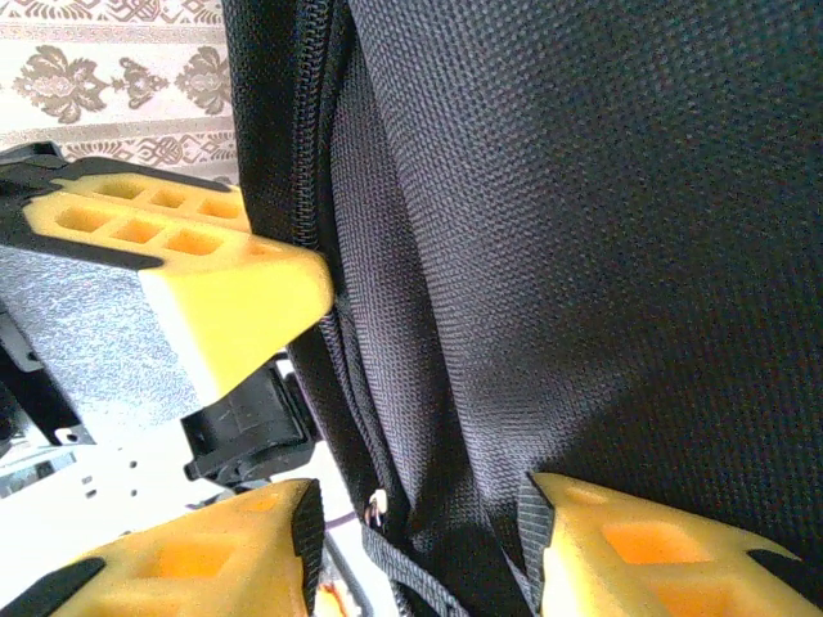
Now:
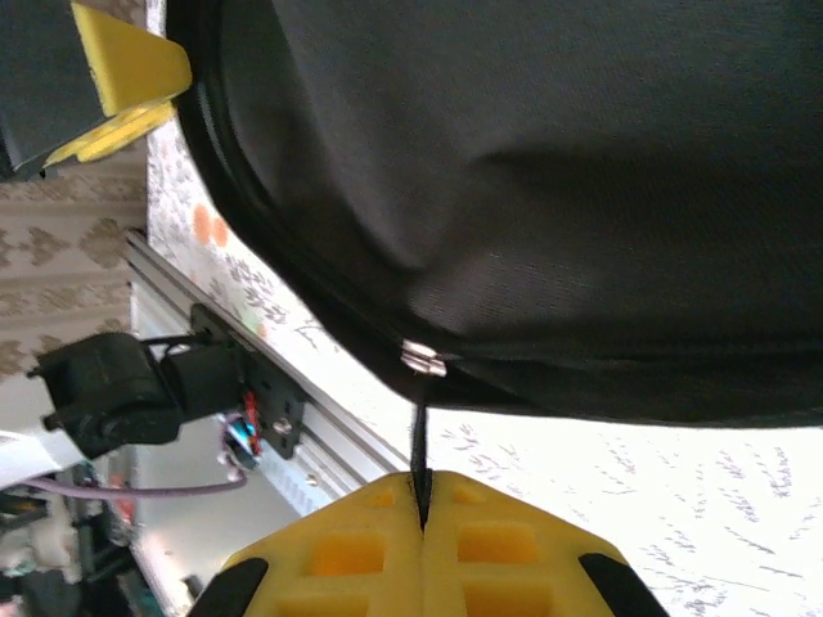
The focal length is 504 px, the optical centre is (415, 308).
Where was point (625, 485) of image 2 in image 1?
out of view
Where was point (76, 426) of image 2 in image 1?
[215, 475]
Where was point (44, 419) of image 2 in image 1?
[186, 468]
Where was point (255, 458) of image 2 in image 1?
hidden
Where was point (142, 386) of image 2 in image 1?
[275, 431]
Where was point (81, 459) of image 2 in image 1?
[220, 491]
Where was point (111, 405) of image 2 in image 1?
[246, 455]
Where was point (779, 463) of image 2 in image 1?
out of view
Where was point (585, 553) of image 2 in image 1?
on the gripper
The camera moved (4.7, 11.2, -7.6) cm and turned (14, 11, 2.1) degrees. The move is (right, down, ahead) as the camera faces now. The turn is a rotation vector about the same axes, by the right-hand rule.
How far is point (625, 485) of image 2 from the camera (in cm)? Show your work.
Same point in image 1: out of view, so can't triangulate
Estimated depth ~ 22.7 cm
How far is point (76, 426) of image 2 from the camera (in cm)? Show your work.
Same point in image 1: (215, 475)
Lens distortion: small
Corrected for the turn = (215, 475) rotated by (-14, -11, -2.1) degrees = (65, 669)
Disparity in y = 669 - 426 = 243 px
Pixels from centre = 669 - 308 = 361 px
Depth = (focal length * move down - pixels from centre * move ahead) / disparity = (504 * 11.2 - 361 * (-7.6)) / 243 = (5644.8 - (-2743.6)) / 243 = 8388.4 / 243 = 34.5 cm
